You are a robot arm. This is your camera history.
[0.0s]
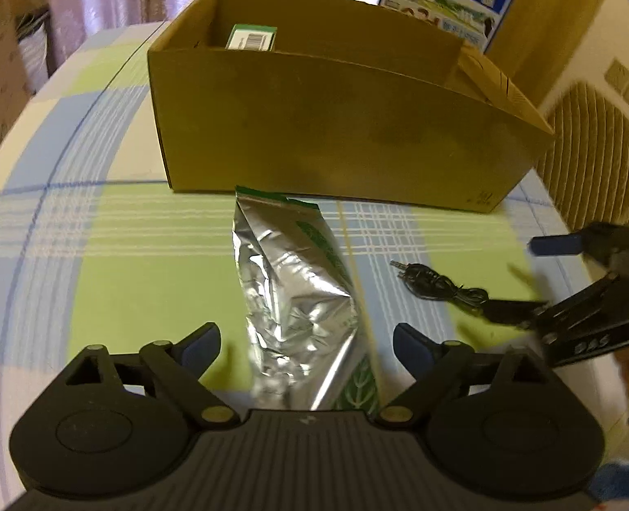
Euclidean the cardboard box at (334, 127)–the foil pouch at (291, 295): 123 mm
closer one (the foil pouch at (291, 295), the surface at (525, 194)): the foil pouch at (291, 295)
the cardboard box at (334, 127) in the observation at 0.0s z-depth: 193 mm
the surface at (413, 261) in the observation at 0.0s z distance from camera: 251 mm
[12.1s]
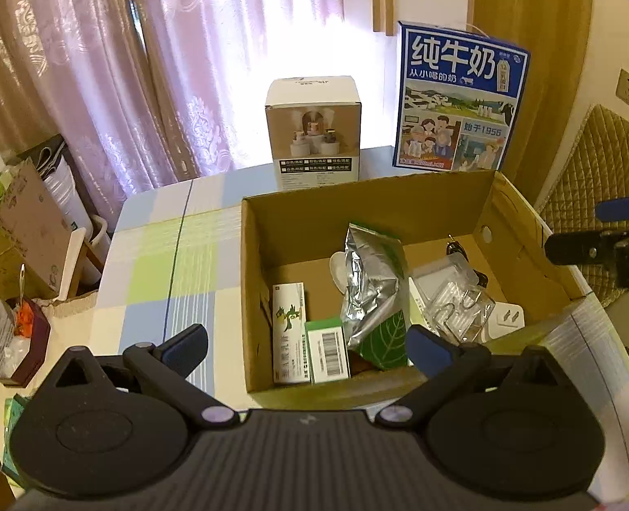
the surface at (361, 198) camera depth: 348 mm
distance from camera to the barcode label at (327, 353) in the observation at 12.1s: 222 mm
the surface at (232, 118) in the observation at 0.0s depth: 177 mm
